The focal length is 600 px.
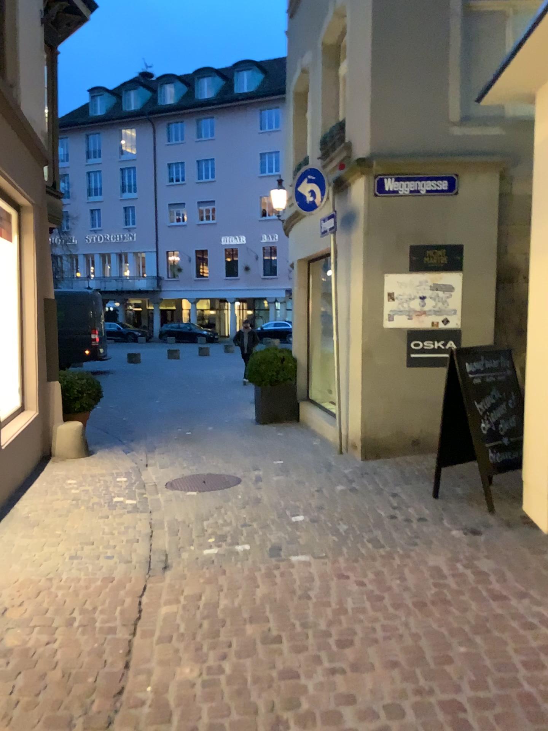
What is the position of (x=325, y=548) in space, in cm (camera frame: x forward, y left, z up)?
(387, -34, -122)

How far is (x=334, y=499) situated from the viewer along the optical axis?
4.81 m

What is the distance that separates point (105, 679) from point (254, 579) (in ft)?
3.74

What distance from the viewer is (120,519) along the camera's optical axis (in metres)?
4.54

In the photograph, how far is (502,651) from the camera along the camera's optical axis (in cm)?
255

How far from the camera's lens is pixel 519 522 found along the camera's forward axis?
4.25m

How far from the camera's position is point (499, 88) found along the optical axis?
4.14 m

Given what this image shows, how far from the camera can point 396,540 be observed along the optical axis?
3969 millimetres

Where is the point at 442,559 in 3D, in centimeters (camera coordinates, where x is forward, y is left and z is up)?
(361, -102, -121)

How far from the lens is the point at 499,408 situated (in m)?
4.82

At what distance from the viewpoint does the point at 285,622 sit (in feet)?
9.44

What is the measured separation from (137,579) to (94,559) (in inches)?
17.6

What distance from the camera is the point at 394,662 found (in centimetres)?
248

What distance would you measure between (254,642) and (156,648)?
1.42 feet

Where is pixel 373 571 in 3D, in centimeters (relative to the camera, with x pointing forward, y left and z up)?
(347, -58, -123)
